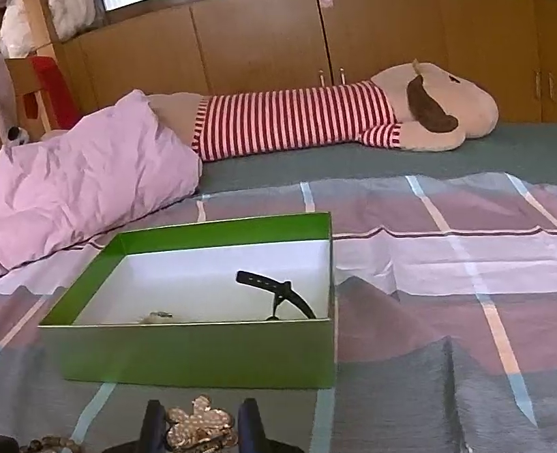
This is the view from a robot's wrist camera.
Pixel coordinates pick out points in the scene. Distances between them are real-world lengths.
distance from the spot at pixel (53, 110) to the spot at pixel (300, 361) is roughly 118cm
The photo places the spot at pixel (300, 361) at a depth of 32cm.
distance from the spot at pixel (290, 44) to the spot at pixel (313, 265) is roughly 94cm
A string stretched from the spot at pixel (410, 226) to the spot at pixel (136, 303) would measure 39cm.
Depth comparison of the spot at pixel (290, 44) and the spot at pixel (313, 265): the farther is the spot at pixel (290, 44).
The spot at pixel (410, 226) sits 59cm from the camera.
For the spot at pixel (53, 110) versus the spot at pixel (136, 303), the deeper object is the spot at pixel (53, 110).
